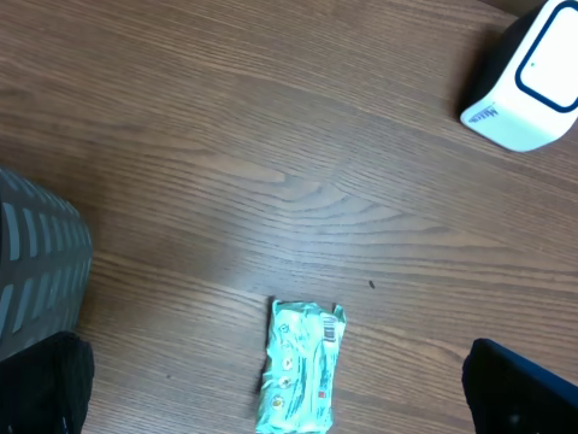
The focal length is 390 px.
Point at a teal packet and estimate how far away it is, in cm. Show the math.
Location: (305, 327)
Edge pixels: (266, 365), (333, 373)
Apparent size = √((333 − 266)² + (373 − 365)²) = 67 px
Actual size ≈ 6.4 cm
Depth = focal length × actual size / apparent size = 390 × 6.4 / 67 = 37.3 cm
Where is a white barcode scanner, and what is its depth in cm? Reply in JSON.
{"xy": [554, 56], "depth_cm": 35.8}
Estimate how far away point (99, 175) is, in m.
0.370
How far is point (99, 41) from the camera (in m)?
0.374
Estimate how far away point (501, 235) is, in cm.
43.2
